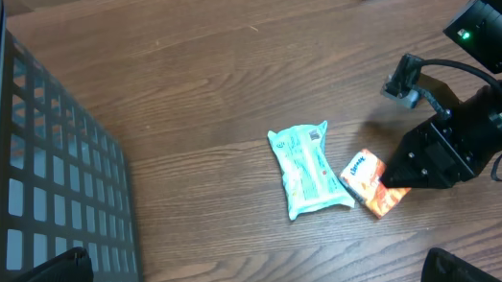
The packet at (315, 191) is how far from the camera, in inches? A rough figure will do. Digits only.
15
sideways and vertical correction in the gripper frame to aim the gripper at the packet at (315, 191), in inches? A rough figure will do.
right by 3 and down by 6
